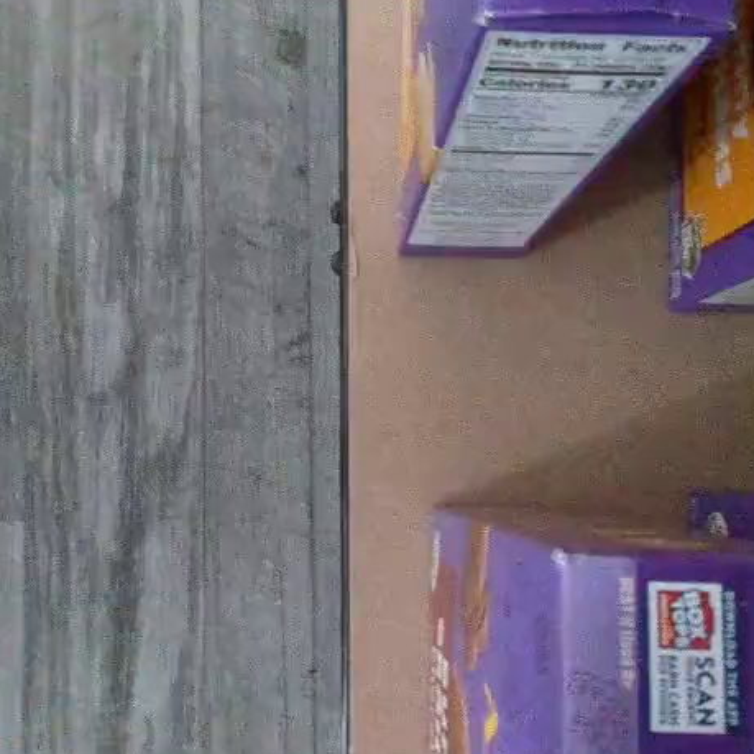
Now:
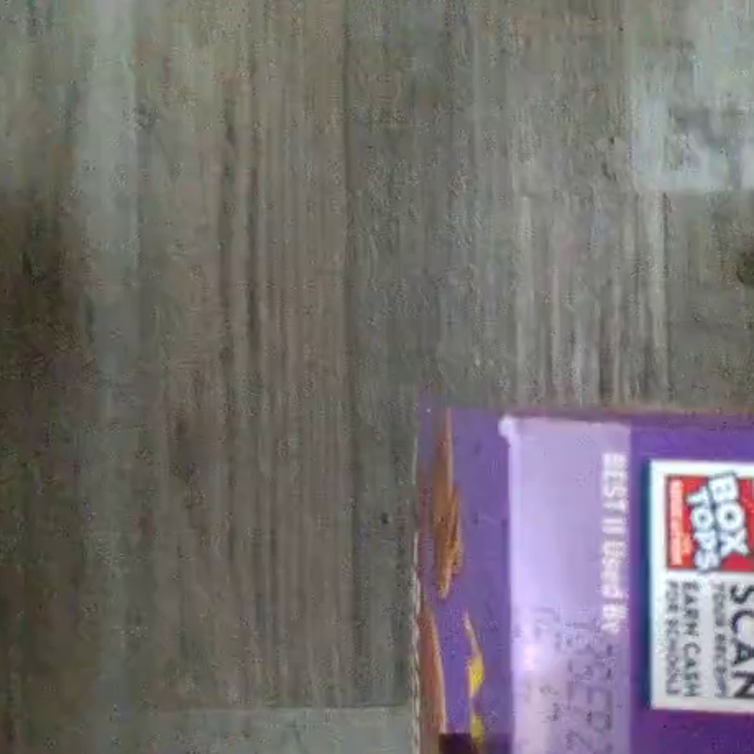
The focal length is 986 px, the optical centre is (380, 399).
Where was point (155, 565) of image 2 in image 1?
out of view
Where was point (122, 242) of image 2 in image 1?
out of view
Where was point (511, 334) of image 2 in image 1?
[27, 110]
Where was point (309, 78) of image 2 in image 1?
out of view
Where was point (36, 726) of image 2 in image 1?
out of view
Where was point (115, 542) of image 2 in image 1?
out of view
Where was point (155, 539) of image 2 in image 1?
out of view
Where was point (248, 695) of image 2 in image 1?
out of view
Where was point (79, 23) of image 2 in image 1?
out of view
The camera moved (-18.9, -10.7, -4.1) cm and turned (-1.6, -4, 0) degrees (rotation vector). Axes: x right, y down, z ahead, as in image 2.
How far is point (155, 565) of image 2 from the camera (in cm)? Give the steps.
Match in image 1: out of view, so can't triangulate
Depth: about 48.3 cm
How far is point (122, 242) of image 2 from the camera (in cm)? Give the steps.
Match in image 1: out of view, so can't triangulate
Depth: about 48.8 cm
